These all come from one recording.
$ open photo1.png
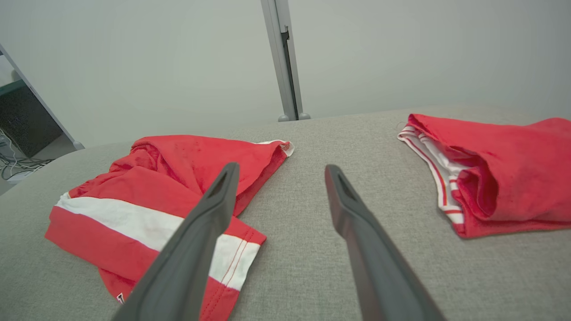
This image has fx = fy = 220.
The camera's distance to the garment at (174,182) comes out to 24.8 cm.
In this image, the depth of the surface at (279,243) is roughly 21.2 cm.
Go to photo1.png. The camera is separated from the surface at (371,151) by 30.4 cm.
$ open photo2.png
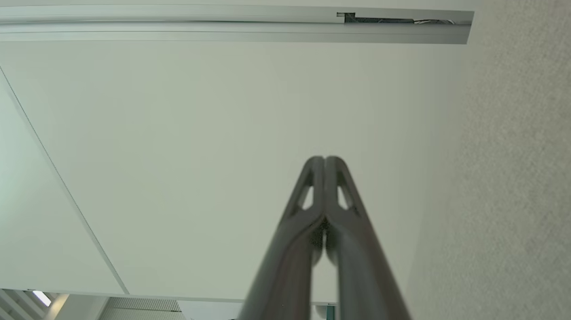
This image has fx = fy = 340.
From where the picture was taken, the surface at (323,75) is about 70.5 cm away.
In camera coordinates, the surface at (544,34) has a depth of 19.1 cm.
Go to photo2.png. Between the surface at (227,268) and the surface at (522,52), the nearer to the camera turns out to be the surface at (522,52).
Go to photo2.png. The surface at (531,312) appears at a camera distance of 20.2 cm.
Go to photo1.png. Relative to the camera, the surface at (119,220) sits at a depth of 23.8 cm.
